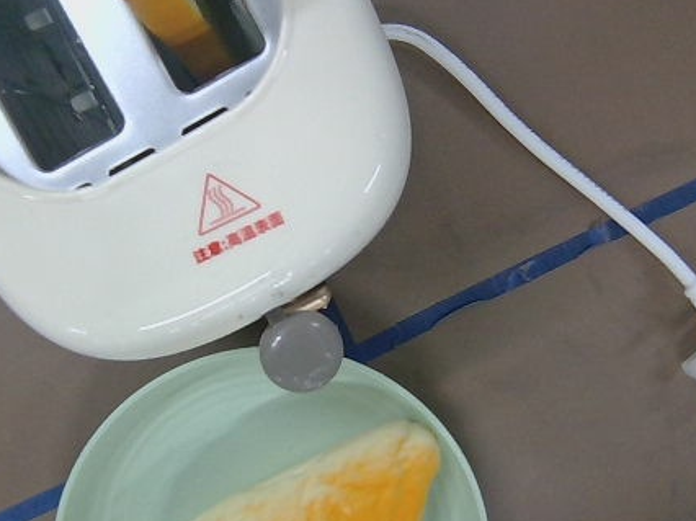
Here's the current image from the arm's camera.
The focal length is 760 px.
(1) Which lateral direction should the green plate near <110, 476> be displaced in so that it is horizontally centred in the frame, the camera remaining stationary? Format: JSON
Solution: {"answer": "right"}
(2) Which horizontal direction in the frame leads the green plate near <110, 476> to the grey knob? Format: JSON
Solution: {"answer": "right"}
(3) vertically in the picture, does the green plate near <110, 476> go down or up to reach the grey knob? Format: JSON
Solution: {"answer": "up"}
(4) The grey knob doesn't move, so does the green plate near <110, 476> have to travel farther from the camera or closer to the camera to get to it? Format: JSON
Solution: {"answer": "closer"}
